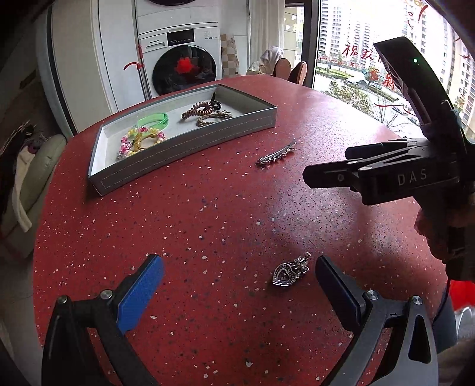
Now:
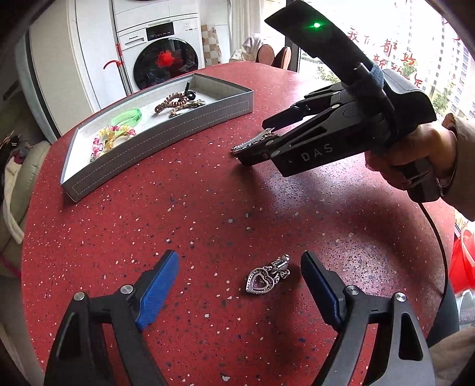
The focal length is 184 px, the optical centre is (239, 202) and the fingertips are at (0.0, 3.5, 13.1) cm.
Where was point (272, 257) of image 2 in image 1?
[294, 256]
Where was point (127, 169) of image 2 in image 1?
[156, 170]
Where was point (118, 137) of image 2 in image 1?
[145, 138]
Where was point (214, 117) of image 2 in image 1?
[241, 129]
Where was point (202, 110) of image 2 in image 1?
[230, 121]
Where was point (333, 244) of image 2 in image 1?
[345, 248]
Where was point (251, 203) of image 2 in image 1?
[276, 209]
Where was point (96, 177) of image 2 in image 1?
[125, 174]
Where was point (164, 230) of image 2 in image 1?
[196, 228]
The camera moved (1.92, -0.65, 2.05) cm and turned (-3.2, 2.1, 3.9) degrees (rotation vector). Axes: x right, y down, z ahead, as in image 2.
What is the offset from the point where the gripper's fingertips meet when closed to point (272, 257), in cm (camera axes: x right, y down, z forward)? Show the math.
Same point in image 1: (294, 256)
Lens distortion: too large to triangulate
Depth ≈ 12.8 cm
Right of the camera ≈ 2.4 cm
Down from the camera ≈ 4.0 cm
From the fingertips = (right, down, depth) - fingertips = (2.4, 4.0, 12.8) - (0.0, 3.5, 13.1) = (2.4, 0.5, -0.3) cm
Between the fingers? maybe
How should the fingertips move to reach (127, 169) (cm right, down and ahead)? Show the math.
Same point in image 1: (156, 170)
Lens distortion: too large to triangulate
Depth ≈ 19.4 cm
Right of the camera ≈ -13.9 cm
Down from the camera ≈ -4.1 cm
From the fingertips = (right, down, depth) - fingertips = (-13.9, -4.1, 19.4) - (0.0, 3.5, 13.1) = (-13.9, -7.6, 6.3) cm
Between the fingers? no
